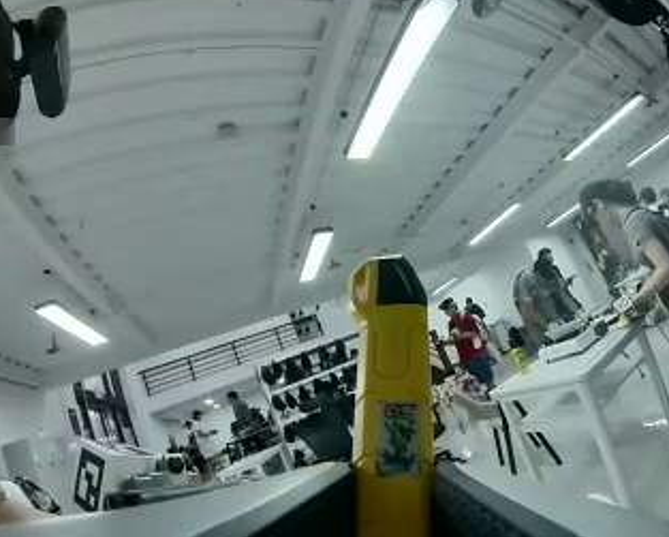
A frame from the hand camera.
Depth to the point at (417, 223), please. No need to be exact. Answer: 435 centimeters
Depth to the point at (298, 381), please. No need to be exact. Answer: 434 centimeters
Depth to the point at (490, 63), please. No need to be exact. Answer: 220 centimeters
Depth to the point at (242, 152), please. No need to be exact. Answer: 239 centimeters
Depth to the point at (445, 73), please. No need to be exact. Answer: 223 centimeters
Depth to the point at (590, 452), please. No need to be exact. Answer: 150 centimeters
